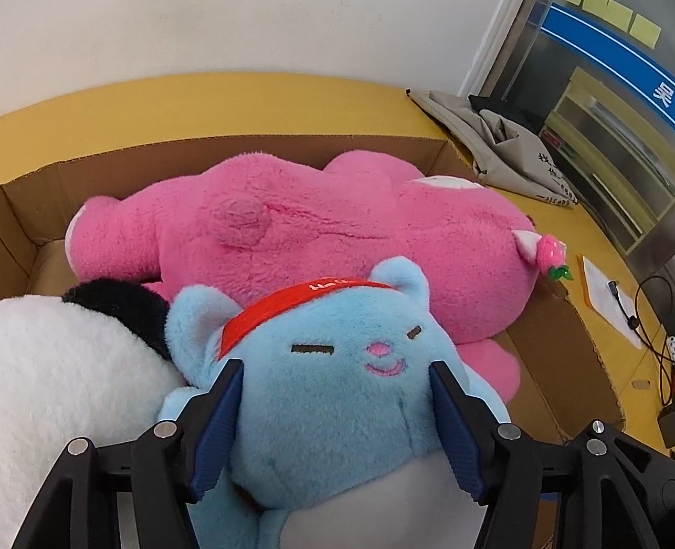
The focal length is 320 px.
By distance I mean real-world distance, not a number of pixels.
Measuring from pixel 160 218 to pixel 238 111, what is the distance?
336 mm

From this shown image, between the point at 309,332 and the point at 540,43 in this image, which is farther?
the point at 540,43

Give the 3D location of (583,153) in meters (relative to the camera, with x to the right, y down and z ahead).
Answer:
(0.623, -0.308, 0.600)

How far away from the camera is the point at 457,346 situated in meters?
0.201

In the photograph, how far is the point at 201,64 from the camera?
1.647 feet

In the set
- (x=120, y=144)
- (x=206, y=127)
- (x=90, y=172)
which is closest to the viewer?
(x=90, y=172)

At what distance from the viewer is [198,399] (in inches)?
3.25

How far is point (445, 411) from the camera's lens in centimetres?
8.8

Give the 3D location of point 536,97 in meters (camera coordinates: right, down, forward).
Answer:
(0.559, -0.496, 0.680)

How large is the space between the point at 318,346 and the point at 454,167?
288 mm

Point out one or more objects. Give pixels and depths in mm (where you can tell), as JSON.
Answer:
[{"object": "grey cloth bag", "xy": [507, 150], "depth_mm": 488}, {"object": "yellow table", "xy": [234, 103], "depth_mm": 438}, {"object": "black-and-white plush", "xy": [35, 392]}, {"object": "blue plush cat", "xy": [339, 392], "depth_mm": 95}, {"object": "paper sheet", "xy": [607, 297], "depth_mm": 385}, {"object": "cardboard box", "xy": [14, 213]}]

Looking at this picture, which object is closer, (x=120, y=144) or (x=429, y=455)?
(x=429, y=455)

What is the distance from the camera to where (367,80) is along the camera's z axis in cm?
66.4

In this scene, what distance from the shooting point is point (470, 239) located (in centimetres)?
18.0

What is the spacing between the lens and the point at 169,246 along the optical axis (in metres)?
0.151

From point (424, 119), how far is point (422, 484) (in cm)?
65.2

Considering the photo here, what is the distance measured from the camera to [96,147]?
0.301 m

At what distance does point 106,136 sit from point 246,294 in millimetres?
376
